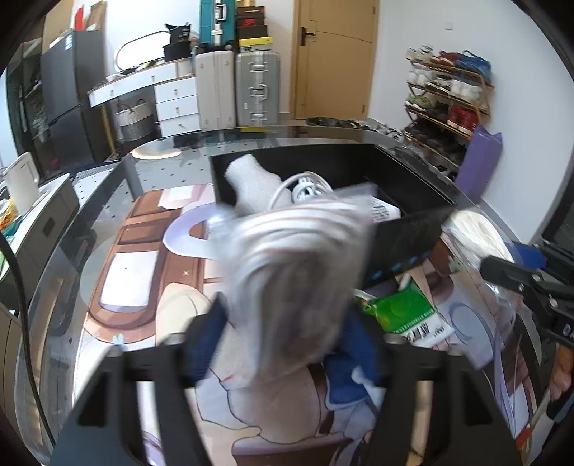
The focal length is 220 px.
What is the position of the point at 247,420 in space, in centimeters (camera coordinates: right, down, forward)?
(-2.2, 10.8, 9.6)

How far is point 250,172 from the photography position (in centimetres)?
16.3

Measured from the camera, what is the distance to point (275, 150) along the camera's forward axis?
0.602ft

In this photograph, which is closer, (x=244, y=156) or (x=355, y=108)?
(x=244, y=156)

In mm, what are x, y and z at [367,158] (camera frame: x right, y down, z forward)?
(91, -88, 221)

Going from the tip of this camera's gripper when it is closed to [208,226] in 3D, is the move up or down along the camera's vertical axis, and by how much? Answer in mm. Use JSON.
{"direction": "up", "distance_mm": 47}

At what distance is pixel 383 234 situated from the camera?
121 mm

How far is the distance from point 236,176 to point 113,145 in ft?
7.310

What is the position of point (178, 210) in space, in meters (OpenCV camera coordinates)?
(-0.124, -0.032, 0.234)

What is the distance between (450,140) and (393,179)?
1548 millimetres

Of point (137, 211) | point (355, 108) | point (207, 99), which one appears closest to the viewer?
point (137, 211)

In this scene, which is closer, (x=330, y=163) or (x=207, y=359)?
(x=207, y=359)

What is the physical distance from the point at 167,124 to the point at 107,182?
5.080 ft

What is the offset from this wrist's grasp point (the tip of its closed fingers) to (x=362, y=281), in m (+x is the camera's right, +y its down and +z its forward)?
(0.058, -0.003, 0.024)

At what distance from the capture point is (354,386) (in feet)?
0.371

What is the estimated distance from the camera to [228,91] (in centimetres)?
139.0

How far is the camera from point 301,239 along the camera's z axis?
7.4 centimetres

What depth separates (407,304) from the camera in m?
0.141

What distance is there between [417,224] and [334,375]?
113mm

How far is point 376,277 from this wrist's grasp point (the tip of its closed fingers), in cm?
7.7

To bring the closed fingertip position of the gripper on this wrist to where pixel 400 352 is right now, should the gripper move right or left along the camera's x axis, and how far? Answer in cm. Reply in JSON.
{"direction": "right", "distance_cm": 4.2}

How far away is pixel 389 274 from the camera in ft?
0.552

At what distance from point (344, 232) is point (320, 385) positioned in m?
0.102

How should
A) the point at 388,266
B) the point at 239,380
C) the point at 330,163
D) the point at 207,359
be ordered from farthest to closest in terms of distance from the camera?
1. the point at 330,163
2. the point at 388,266
3. the point at 239,380
4. the point at 207,359

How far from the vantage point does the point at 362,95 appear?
202.6cm

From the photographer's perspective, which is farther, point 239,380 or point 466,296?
point 466,296

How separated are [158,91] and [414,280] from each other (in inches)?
76.60
